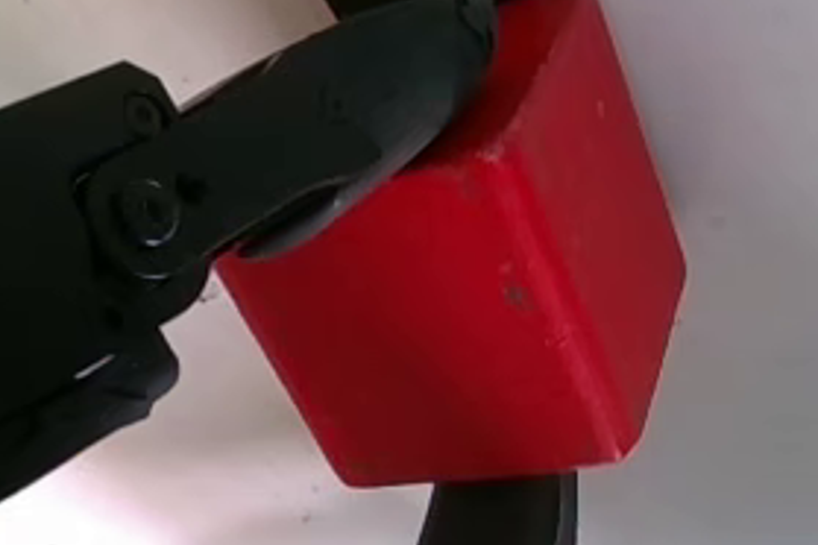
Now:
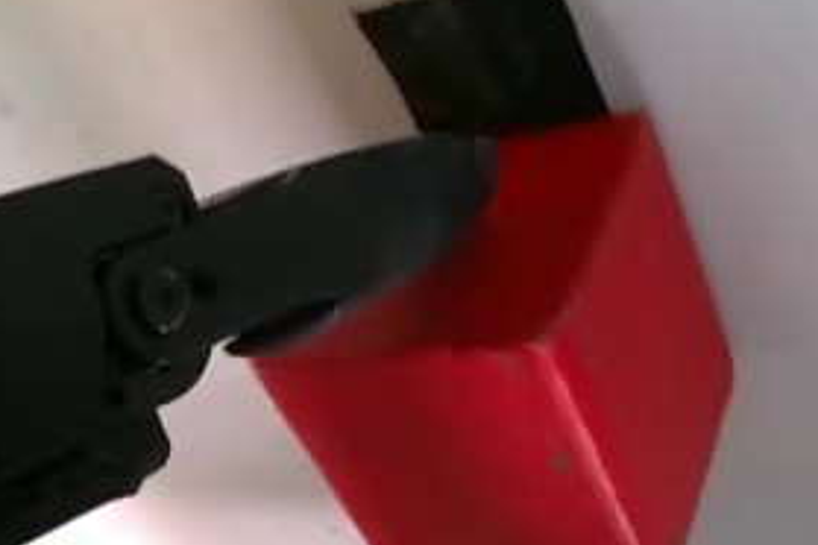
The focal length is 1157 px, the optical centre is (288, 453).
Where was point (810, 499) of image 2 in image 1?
[780, 380]
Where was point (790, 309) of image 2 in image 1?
[736, 181]
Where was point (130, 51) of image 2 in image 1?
[65, 3]
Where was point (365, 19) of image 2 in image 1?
out of view
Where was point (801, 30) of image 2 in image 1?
out of view
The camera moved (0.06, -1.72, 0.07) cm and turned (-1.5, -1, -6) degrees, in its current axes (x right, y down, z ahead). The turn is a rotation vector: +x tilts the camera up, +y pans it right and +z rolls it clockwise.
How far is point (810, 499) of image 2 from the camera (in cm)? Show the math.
In image 1: (780, 380)
Lens distortion: small
With the camera's turn undone = (780, 380) rotated by (1.5, 1, 6) degrees = (811, 402)
Shift in y = 402 − 499 = -97 px
Pixels from centre = 402 − 453 = -51 px
Depth = (focal length × move down − pixels from centre × move ahead) / shift = (1157 × (-1.72) − (-51) × 0.07) / (-97) = (-1990.04 − (-3.57)) / (-97) = -1986.47 / (-97) = 20.5 cm
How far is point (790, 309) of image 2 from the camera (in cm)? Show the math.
In image 1: (736, 181)
Lens distortion: small
With the camera's turn undone = (736, 181) rotated by (1.5, 1, 6) degrees = (790, 197)
Shift in y = 197 − 309 = -112 px
Pixels from centre = 197 − 453 = -256 px
Depth = (focal length × move down − pixels from centre × move ahead) / shift = (1157 × (-1.72) − (-256) × 0.07) / (-112) = (-1990.04 − (-17.92)) / (-112) = -1972.12 / (-112) = 17.6 cm
